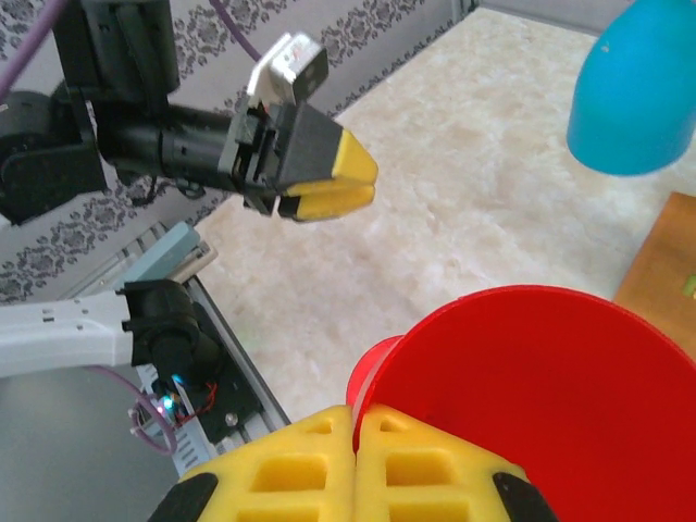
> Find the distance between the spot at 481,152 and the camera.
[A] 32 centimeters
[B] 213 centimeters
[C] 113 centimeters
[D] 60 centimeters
[D]
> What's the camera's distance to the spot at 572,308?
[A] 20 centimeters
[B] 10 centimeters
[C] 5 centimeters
[B]
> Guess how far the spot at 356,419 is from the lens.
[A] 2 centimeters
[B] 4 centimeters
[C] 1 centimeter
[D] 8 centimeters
[D]
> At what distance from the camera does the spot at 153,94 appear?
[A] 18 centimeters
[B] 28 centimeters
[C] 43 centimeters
[B]
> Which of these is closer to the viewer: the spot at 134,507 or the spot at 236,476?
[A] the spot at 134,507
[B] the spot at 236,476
[B]
